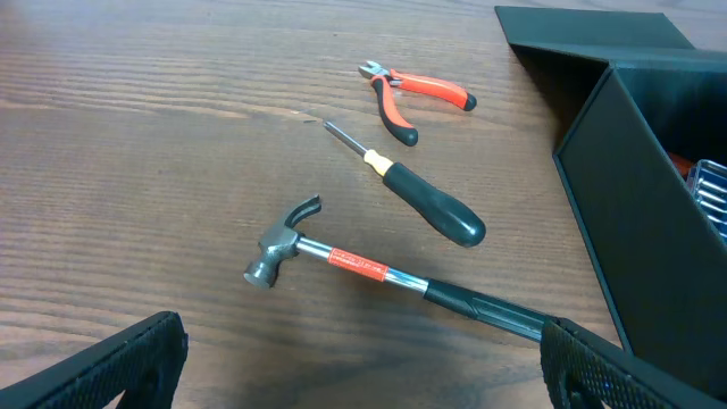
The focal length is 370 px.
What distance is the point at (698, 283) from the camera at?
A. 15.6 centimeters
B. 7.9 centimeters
A
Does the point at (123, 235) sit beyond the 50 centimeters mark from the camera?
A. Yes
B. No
B
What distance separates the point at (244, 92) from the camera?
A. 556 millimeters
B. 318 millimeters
B
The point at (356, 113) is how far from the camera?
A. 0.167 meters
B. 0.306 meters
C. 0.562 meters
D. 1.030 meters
B
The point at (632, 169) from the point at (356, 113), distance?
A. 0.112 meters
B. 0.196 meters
B
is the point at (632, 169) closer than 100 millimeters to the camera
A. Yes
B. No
B
